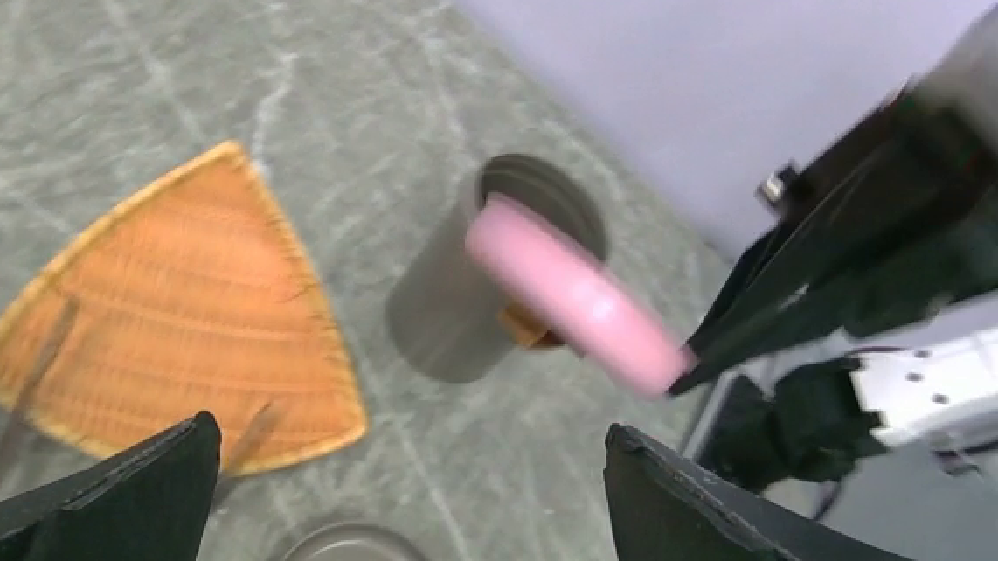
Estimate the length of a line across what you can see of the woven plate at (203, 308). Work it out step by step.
True span ≈ 19.5 cm
Opposite edges: (55, 436), (313, 275)
Span in the image = √((313 - 55)² + (436 - 275)²) = 304 px
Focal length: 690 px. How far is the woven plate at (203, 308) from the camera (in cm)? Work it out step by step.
Depth = focal length × true span / span in the image = 690 × 19.5 / 304 = 44.3 cm
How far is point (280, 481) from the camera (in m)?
0.455
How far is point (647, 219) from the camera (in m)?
0.761
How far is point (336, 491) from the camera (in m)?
0.468
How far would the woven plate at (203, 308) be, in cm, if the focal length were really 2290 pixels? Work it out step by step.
Depth = focal length × true span / span in the image = 2290 × 19.5 / 304 = 146.9 cm
